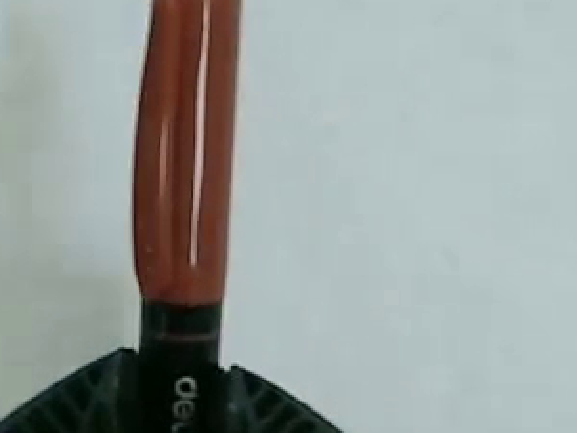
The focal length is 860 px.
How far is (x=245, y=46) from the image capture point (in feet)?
0.65

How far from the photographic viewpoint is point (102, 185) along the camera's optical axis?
0.656 ft

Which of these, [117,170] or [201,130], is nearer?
[201,130]

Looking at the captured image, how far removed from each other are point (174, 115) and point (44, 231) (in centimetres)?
8.9

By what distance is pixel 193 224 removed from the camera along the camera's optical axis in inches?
4.99

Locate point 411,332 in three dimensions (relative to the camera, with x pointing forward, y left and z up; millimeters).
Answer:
(199, -28, -27)

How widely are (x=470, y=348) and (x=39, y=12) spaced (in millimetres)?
126

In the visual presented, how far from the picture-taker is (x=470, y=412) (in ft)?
0.65

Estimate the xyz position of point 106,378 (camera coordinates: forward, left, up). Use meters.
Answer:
(0.125, 0.027, -0.024)

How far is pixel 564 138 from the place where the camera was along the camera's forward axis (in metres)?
0.20

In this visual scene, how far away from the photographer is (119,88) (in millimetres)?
200

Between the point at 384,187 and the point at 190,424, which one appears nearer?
the point at 190,424

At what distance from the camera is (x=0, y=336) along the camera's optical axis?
0.657 feet

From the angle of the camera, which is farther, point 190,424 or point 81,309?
point 81,309

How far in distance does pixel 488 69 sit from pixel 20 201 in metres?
0.11

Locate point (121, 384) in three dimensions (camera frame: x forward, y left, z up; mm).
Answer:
(126, 25, -25)

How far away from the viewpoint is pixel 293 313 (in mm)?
199

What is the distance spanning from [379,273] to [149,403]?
0.268 feet

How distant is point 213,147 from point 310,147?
7.5 centimetres

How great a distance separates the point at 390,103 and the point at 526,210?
38mm

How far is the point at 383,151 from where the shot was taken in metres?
0.20
